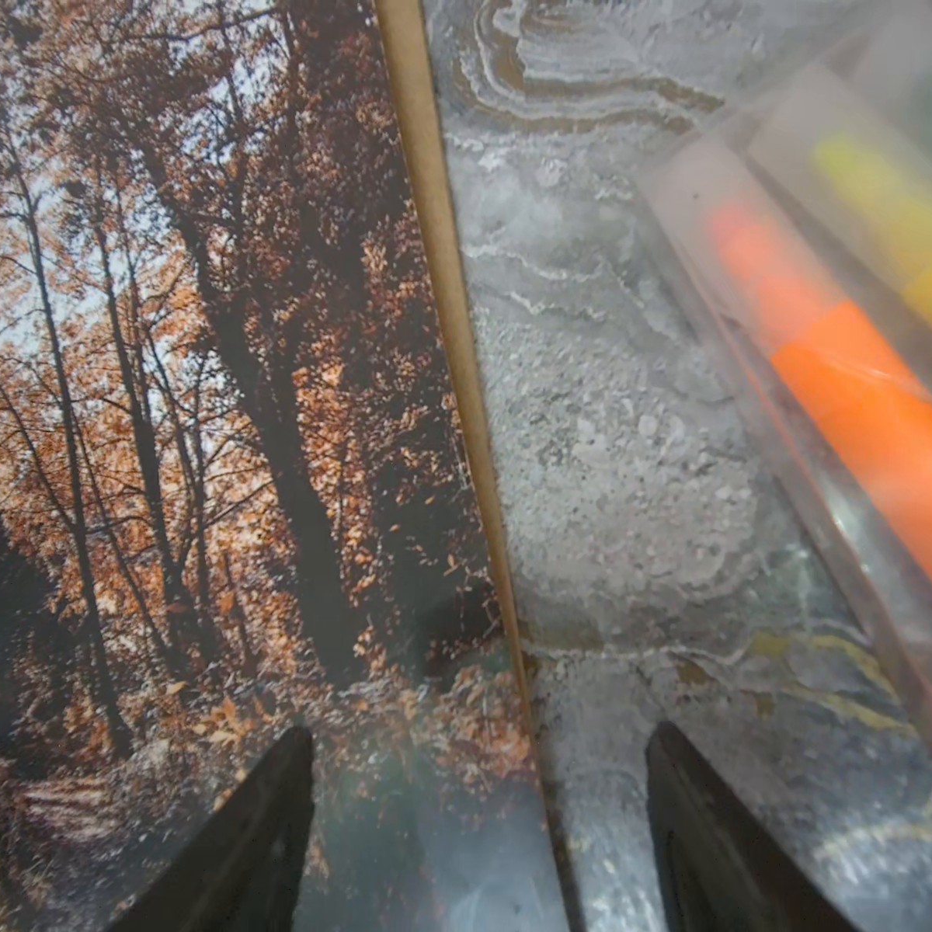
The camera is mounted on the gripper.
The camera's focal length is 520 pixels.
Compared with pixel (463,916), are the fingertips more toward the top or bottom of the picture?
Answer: top
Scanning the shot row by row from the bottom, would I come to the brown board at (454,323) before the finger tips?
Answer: no
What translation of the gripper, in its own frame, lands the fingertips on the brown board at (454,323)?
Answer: left by 4 mm, then up by 59 mm, then forward by 61 mm
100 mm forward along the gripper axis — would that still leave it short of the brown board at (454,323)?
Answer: no
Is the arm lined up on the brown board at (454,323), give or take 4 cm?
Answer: no
